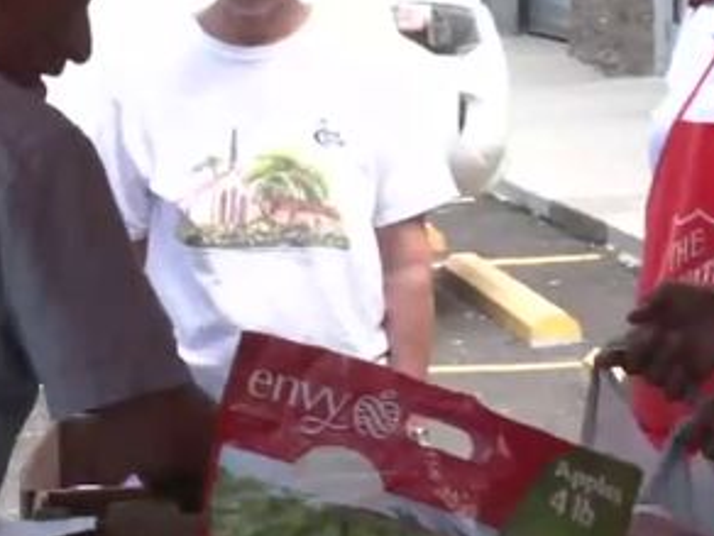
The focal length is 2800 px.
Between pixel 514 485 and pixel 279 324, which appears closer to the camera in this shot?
pixel 514 485

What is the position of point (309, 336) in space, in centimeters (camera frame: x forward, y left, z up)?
(368, 6, -9)

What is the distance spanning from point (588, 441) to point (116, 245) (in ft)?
2.26

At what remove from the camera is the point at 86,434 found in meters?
2.72

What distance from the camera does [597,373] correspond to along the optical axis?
2.94 m

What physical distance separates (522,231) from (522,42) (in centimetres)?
818

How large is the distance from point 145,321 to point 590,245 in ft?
33.0

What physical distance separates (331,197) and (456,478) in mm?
1749

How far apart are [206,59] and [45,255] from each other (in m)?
1.48

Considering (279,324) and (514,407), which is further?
(514,407)

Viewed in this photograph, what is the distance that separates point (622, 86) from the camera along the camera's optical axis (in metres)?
17.7

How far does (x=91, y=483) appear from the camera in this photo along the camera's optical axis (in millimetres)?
2855

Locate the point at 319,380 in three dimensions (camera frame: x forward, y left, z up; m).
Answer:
(2.02, 0.03, -0.08)

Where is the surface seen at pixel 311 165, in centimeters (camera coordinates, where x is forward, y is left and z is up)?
(373, 6, 14)

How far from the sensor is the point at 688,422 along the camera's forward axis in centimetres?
279

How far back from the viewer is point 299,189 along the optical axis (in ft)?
12.2

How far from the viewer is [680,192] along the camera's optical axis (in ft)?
11.7

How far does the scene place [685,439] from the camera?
2748 millimetres

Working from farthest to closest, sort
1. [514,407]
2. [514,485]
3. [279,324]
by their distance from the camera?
[514,407] > [279,324] > [514,485]

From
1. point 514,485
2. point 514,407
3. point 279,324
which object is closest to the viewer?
point 514,485

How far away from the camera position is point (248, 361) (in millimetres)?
2018

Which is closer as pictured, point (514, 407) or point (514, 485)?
point (514, 485)

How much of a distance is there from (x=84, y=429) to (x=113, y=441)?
7.0 inches
